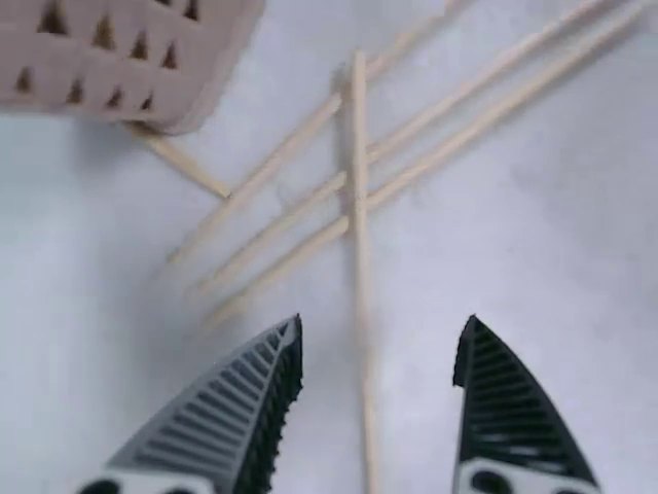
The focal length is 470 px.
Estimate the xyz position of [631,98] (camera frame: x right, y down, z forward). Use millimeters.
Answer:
(96, -44, 143)

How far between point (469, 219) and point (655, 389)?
95 millimetres

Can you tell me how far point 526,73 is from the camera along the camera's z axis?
0.144 meters

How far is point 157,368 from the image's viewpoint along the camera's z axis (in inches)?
7.39

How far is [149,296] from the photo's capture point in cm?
17.9

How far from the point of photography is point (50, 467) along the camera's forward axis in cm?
21.1

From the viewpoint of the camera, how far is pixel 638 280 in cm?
15.8

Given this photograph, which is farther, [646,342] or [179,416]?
[646,342]

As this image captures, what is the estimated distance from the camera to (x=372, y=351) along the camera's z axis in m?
0.174

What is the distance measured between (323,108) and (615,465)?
17.3cm

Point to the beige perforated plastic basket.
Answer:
(124, 53)

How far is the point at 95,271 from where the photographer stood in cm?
17.9

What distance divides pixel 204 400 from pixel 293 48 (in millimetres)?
108

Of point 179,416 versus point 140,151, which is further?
point 140,151

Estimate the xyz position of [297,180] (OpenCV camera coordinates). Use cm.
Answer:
(-0.7, -2.1, 15.8)

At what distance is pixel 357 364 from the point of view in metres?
0.177

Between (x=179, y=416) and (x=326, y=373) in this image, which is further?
(x=326, y=373)

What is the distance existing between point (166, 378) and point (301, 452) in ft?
0.205
